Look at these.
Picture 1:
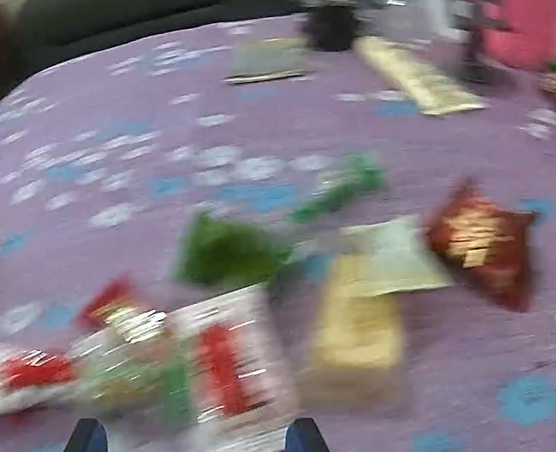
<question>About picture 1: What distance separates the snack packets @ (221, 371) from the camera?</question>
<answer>Around 6.6 in</answer>
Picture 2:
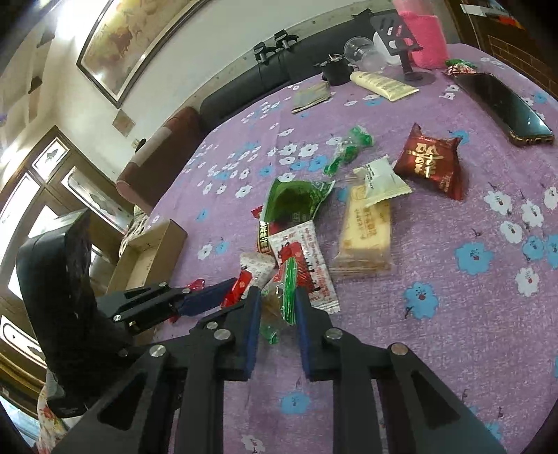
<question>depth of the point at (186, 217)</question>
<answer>Around 13.7 in</answer>
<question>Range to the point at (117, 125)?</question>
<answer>Around 69.2 in</answer>
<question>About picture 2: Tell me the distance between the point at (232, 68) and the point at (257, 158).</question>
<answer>Around 60.6 in</answer>
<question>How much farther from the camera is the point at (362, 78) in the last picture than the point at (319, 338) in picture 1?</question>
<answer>3.1 in</answer>
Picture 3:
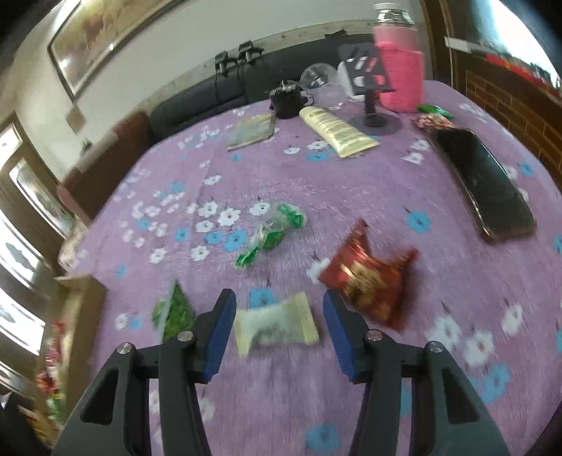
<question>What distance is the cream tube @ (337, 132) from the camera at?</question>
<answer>Around 9.2 in</answer>
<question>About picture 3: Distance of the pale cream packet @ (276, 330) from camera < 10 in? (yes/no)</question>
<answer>Yes</answer>
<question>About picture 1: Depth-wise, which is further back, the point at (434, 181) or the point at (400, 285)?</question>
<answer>The point at (434, 181)</answer>
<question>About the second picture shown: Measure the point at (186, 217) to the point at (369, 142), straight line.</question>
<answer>Around 12.0 in</answer>
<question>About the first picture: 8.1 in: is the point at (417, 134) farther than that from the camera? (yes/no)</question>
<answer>Yes</answer>
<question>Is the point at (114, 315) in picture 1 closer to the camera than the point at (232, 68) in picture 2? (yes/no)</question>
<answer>Yes</answer>
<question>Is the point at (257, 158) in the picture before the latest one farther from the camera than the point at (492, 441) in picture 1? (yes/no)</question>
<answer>Yes</answer>
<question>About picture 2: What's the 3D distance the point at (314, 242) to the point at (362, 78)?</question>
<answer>Around 12.1 in</answer>
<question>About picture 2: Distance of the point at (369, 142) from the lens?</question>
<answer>Around 7.5 in</answer>
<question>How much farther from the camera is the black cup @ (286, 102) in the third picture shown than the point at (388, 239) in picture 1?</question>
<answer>5.0 in</answer>
